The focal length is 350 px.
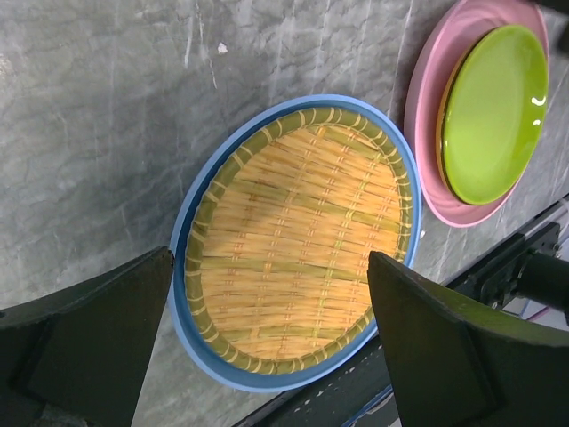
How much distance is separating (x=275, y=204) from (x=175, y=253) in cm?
6.8

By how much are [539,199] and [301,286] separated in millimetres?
404

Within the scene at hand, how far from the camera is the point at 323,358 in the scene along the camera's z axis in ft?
0.839

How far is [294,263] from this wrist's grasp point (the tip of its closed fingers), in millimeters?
90

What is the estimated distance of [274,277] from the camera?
0.228 meters

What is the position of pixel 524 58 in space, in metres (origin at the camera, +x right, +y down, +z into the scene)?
(0.217, -0.142, 0.310)

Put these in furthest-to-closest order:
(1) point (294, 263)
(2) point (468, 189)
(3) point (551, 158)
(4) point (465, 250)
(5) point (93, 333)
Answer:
(3) point (551, 158) > (4) point (465, 250) > (2) point (468, 189) > (1) point (294, 263) > (5) point (93, 333)

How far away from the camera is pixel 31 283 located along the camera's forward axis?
16.7 cm

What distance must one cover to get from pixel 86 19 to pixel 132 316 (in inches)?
5.21

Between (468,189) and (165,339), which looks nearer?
(165,339)

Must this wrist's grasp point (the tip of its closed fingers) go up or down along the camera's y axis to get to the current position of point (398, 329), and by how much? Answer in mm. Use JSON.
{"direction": "down", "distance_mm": 18}

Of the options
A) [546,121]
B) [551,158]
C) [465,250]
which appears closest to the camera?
[465,250]

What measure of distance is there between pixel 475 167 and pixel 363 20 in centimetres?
17.3

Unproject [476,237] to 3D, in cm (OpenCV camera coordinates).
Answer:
(22.1, 2.4, 39.4)

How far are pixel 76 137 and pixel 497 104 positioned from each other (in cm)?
33.8

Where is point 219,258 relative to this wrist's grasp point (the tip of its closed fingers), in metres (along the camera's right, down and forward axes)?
(-0.030, 0.006, 0.045)

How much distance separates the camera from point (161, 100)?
178 millimetres

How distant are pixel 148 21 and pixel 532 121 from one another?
0.357m

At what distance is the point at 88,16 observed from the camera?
0.153m

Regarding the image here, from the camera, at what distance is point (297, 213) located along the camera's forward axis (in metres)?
0.225

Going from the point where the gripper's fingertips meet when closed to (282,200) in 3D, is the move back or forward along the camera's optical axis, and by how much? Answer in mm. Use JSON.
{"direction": "forward", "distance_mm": 65}

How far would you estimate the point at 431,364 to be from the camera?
0.278 ft

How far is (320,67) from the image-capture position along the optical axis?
8.83 inches

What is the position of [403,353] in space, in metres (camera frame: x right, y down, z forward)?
(0.036, 0.042, 0.104)

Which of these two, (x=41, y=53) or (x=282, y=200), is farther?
(x=282, y=200)

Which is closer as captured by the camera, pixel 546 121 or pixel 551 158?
pixel 546 121

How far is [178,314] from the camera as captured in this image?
0.181 meters
